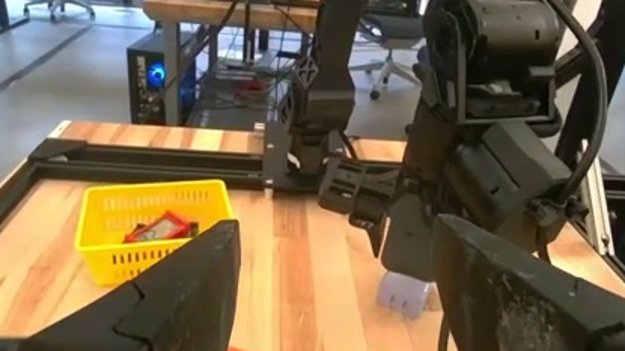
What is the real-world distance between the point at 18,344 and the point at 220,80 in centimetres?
295.8

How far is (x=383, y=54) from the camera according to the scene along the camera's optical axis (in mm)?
3804

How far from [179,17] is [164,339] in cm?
188.5

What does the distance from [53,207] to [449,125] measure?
1.604ft

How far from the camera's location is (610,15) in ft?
1.939

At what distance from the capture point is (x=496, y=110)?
0.317 meters

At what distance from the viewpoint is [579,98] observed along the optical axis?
0.641 meters

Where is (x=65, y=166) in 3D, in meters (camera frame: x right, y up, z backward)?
(-0.333, 0.012, -0.644)

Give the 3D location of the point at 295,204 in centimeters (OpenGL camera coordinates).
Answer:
(-2.3, -3.8, -65.1)

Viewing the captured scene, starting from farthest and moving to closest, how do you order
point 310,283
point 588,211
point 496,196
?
point 588,211, point 310,283, point 496,196

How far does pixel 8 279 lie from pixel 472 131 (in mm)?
454

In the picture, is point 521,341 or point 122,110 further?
point 122,110

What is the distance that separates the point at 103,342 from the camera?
0.184 ft

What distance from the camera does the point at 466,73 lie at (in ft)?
1.023

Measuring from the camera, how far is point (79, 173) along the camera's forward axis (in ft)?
2.114

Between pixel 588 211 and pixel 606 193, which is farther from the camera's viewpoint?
pixel 606 193

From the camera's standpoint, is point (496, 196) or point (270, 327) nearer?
point (496, 196)

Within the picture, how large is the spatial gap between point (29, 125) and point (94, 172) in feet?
7.505

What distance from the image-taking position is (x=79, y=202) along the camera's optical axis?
1.981ft

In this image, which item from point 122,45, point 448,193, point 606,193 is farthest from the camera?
point 122,45

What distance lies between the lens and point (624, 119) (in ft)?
10.900

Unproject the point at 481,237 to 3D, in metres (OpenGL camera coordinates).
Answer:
(0.032, -0.012, -0.095)

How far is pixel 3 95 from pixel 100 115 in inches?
26.08
